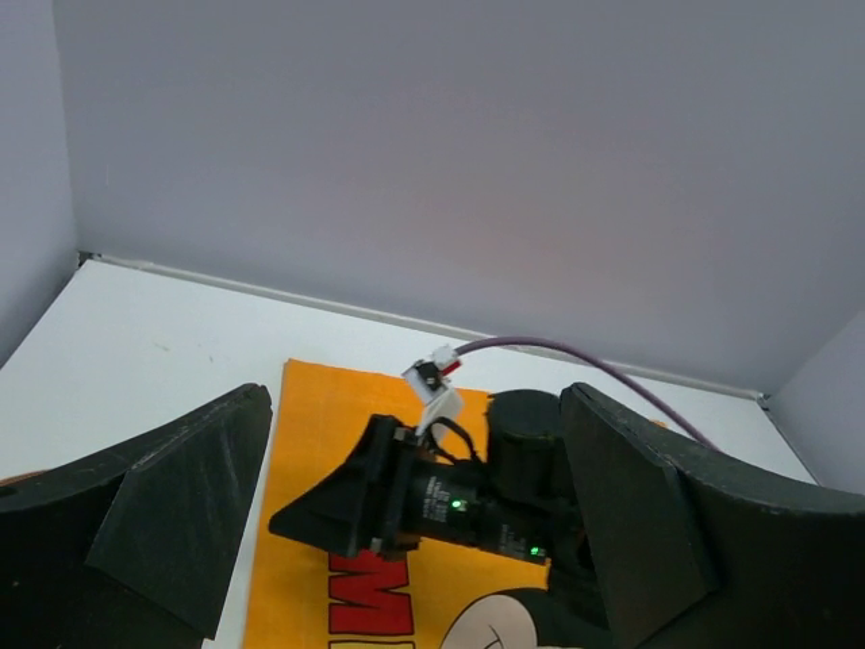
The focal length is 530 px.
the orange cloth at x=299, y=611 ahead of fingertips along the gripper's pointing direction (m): 0.012
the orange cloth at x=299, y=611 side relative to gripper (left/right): left
